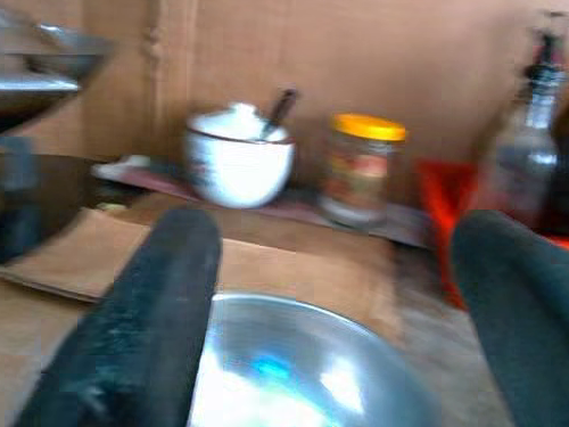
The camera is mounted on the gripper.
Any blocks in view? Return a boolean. false
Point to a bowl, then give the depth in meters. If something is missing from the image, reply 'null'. <296, 385>, 0.235 meters
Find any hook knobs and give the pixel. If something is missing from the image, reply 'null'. null
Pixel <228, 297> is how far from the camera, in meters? 0.248 meters
